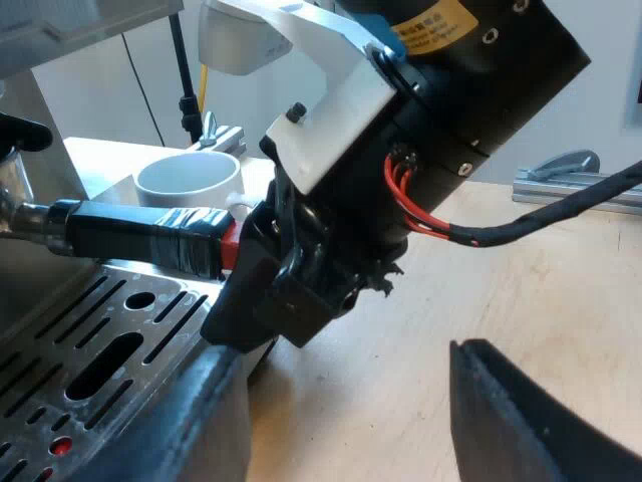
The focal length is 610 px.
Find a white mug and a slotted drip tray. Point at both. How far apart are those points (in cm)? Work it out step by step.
White mug: at (191, 181), depth ≈ 50.7 cm
Slotted drip tray: at (91, 352), depth ≈ 35.2 cm
Gap in the image plane ≈ 12.0 cm
Depth gap = 50.7 - 35.2 = 15.5 cm
Distance = √(gap in the image plane² + depth gap²) = √(12.0² + 15.5²) = 19.6 cm
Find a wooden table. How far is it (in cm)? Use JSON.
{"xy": [522, 290], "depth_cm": 47.2}
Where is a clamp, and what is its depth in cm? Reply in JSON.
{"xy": [572, 181], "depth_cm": 57.3}
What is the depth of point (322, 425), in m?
0.369
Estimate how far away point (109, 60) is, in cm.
140.4
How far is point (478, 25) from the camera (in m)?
0.191
